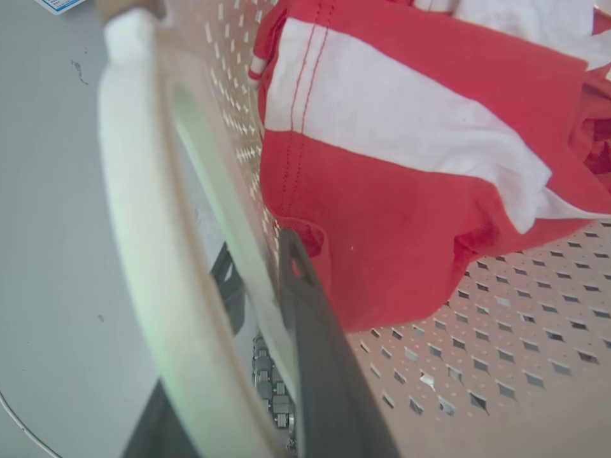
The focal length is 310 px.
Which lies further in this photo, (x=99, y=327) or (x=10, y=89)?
(x=99, y=327)

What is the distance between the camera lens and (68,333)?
1.707 feet

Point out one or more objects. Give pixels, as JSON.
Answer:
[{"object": "white handle", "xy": [138, 191]}]

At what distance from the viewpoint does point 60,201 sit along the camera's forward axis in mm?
474

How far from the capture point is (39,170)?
0.458m

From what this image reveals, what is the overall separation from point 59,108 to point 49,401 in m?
0.553

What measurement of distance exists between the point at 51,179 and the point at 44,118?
0.098m

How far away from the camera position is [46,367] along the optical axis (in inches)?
20.95

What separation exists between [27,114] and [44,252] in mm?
233

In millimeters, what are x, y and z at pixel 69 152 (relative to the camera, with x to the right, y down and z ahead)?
(-379, -123, 454)

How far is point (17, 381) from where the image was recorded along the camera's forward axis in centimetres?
53.3

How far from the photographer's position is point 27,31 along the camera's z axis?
0.407m

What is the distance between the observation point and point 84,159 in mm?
458

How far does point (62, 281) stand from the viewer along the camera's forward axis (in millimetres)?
500

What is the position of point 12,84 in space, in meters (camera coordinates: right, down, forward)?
(-0.460, -0.227, 0.420)

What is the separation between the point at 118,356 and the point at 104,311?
0.302ft
